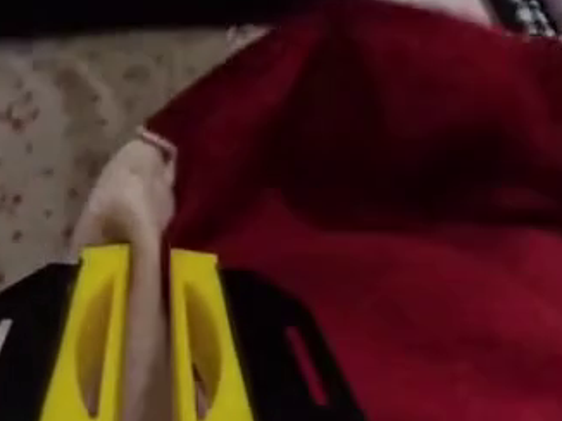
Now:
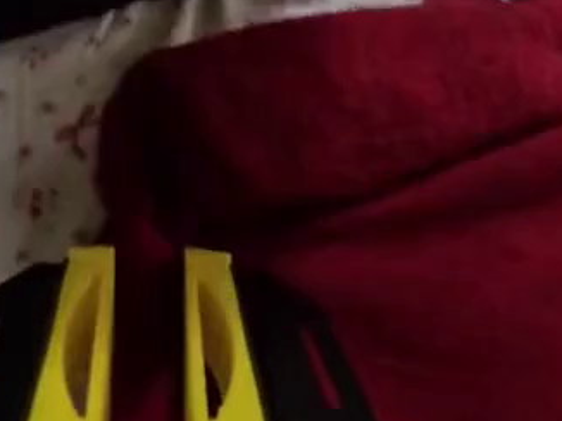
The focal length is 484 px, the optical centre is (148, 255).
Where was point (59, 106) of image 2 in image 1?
[198, 74]
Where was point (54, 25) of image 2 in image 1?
[198, 25]
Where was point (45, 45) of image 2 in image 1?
[190, 37]
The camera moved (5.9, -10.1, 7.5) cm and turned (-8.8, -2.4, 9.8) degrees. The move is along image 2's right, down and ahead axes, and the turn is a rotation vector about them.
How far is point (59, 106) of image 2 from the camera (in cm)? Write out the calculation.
Match in image 1: (198, 74)
Lens distortion: too large to triangulate
Estimated depth ≈ 20.1 cm
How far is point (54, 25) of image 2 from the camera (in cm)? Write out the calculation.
Match in image 1: (198, 25)
Lens distortion: too large to triangulate
Estimated depth ≈ 20.6 cm
